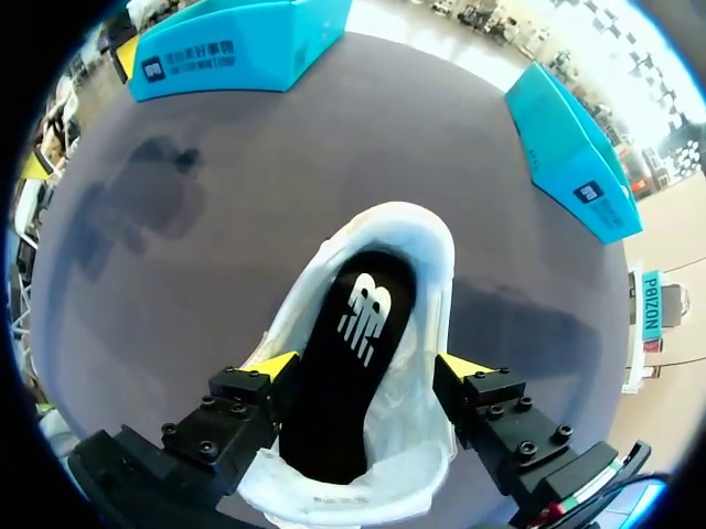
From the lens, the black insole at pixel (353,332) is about 6 inches away.
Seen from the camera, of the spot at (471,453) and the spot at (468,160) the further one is the spot at (468,160).
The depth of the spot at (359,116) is 10 inches.
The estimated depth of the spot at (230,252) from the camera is 7 inches.
